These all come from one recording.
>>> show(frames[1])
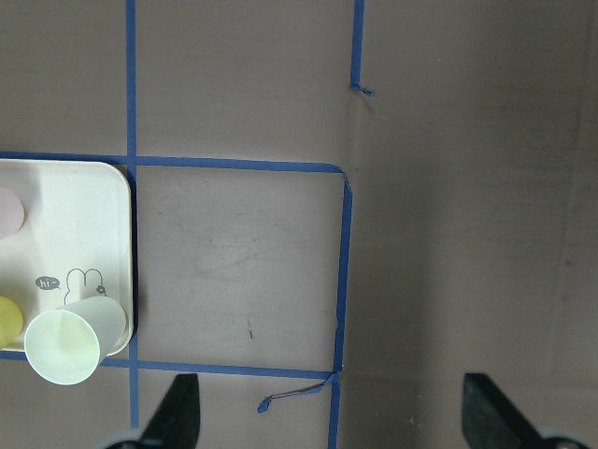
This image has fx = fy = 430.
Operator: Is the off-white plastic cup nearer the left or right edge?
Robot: left
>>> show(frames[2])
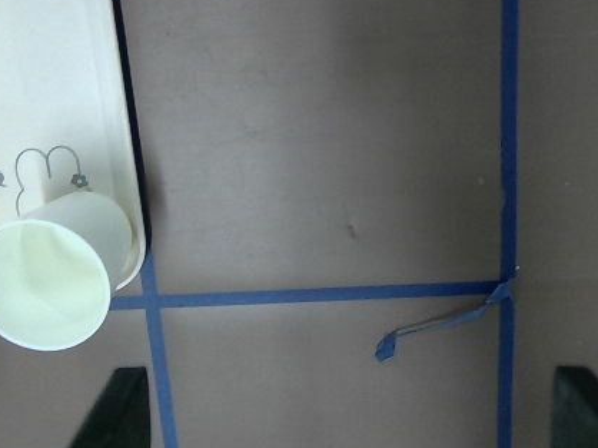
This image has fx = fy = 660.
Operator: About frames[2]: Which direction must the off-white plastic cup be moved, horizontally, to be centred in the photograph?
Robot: right
